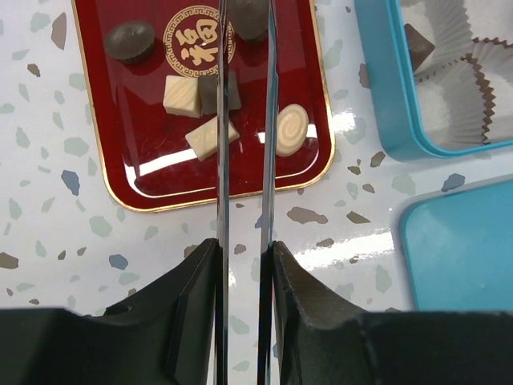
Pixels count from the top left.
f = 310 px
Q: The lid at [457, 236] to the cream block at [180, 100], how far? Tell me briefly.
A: Best guess: 23.0 centimeters.
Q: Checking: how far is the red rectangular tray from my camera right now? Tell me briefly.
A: It's roughly 24.0 centimeters from the lens.
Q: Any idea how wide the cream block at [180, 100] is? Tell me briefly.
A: About 2.6 centimeters across.
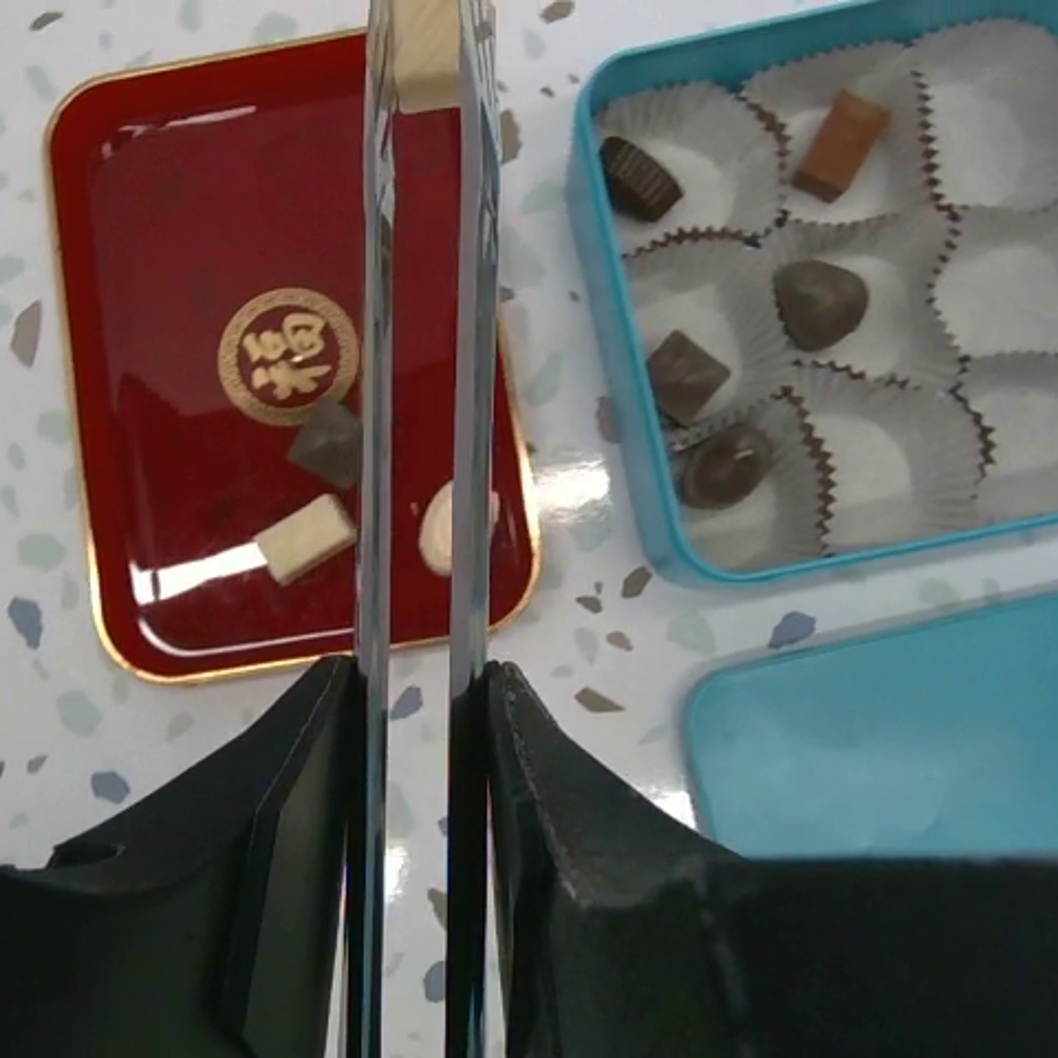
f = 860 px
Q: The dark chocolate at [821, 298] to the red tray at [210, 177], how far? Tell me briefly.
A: Best guess: 24.5 centimeters.
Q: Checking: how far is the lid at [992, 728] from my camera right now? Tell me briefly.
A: It's roughly 31.6 centimeters from the lens.
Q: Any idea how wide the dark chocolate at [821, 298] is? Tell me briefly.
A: About 3.3 centimeters across.
